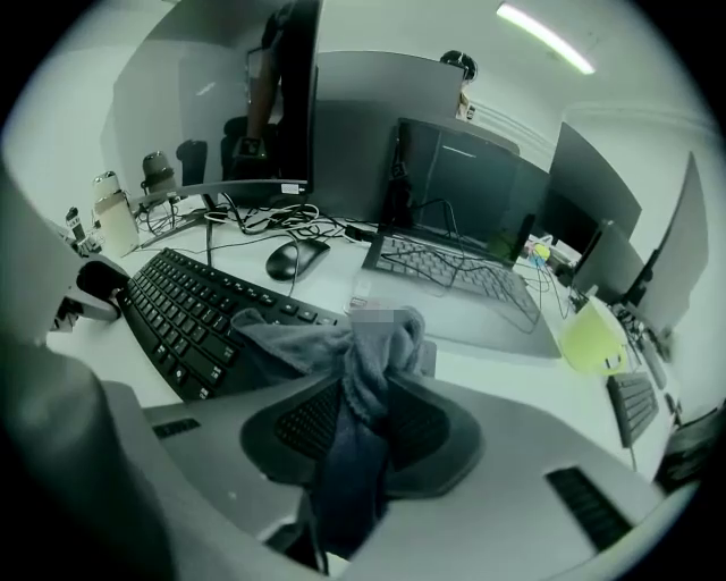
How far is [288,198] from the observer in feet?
1.195

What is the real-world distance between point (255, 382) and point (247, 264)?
0.192 meters

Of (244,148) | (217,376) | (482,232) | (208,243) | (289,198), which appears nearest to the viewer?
(217,376)

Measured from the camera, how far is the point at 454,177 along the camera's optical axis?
25.6 cm

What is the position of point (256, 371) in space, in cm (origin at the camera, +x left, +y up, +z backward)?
(8.6, -6.9, -11.8)

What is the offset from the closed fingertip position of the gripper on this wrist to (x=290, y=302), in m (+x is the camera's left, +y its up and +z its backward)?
(0.061, 0.038, -0.048)

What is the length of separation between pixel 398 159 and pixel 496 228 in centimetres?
23.5

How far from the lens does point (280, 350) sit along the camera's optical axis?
0.406ft

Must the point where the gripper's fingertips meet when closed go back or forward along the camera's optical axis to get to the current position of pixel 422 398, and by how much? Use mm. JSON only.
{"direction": "back", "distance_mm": 39}

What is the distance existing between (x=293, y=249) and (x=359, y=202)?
20.4 centimetres

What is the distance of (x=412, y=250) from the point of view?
291 millimetres

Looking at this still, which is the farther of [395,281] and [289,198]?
[289,198]

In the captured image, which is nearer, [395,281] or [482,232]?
[395,281]

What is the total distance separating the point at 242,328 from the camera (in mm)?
127

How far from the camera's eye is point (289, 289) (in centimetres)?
20.4

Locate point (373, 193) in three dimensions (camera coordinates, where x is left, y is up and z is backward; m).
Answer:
(-0.023, 0.195, -0.329)

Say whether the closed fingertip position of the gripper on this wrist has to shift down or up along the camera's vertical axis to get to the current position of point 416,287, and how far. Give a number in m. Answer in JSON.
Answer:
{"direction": "up", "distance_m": 0.052}

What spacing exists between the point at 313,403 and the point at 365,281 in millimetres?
159

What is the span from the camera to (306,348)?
12.3 centimetres

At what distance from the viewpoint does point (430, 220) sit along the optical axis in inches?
12.44

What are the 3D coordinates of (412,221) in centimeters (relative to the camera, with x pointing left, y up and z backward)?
(-10.0, 13.2, -32.5)

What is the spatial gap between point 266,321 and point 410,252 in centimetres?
24.0

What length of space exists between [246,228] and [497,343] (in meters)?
0.466

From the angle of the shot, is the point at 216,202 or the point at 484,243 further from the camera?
the point at 216,202

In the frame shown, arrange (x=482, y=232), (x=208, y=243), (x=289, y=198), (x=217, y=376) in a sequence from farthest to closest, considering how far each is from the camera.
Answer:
1. (x=289, y=198)
2. (x=482, y=232)
3. (x=208, y=243)
4. (x=217, y=376)

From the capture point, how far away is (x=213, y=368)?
0.101 m

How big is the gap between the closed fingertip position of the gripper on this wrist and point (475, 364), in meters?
0.137
